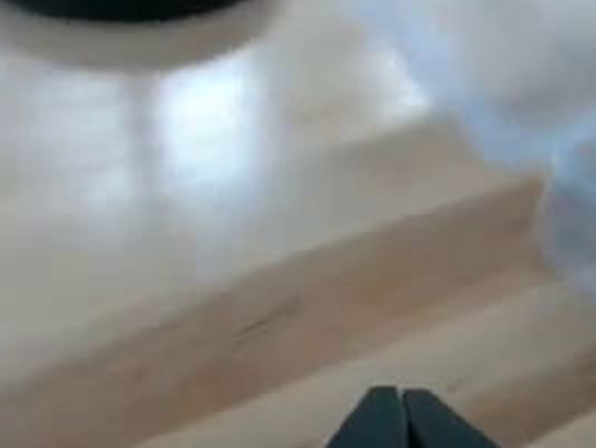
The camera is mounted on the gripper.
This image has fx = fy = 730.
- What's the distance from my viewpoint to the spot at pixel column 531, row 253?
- 23.6 centimeters
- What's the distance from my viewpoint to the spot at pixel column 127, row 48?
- 31.5 centimeters
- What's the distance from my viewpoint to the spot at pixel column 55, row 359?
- 19.5 centimeters
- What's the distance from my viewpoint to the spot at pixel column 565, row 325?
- 21.3 centimeters
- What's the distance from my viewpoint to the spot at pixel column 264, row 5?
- 35.3 centimeters
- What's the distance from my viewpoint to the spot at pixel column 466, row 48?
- 33.5 centimeters
